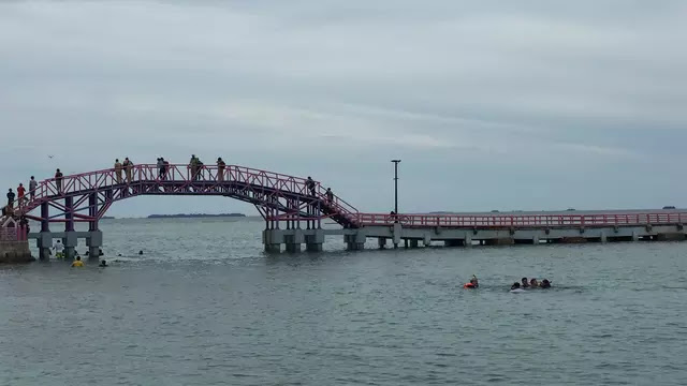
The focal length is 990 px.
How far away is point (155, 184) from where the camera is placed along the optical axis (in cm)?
7281

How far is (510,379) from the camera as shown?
93.7 ft

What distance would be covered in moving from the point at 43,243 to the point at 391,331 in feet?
137

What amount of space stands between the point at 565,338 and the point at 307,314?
39.3ft

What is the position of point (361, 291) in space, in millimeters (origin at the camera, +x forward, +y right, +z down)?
(51625, 925, 5127)

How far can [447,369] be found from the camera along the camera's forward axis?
30125 mm

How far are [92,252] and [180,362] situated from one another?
152ft

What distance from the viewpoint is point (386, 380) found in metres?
28.7

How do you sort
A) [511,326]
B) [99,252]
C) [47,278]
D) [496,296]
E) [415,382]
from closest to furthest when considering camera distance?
1. [415,382]
2. [511,326]
3. [496,296]
4. [47,278]
5. [99,252]

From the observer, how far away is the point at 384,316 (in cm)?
4156

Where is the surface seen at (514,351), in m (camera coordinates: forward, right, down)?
(32.84, 5.69, 5.26)

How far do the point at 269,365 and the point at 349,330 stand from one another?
282 inches

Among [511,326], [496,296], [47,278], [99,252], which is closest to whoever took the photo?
[511,326]

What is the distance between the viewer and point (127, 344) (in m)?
34.9

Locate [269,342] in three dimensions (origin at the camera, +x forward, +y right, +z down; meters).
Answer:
(35.19, -2.62, 5.33)

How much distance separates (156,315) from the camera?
4241cm

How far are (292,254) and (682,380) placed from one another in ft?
173

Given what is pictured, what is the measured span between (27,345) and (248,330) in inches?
319

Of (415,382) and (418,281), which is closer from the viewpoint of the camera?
(415,382)

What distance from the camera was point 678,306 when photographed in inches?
1705

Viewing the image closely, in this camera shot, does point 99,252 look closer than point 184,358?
No

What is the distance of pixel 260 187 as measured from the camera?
7631cm
